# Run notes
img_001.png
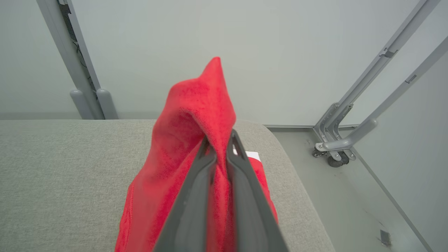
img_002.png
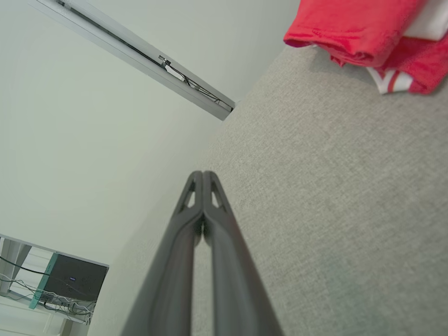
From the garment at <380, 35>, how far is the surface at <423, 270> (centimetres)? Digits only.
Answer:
12.6
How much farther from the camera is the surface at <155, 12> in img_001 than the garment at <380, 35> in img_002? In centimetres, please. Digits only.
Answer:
31.1
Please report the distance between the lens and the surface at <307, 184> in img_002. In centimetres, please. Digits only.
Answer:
18.7
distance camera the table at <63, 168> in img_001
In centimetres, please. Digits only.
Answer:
24.8
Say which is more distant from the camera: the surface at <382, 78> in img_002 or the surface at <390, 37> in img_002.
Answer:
surface at <382, 78> in img_002
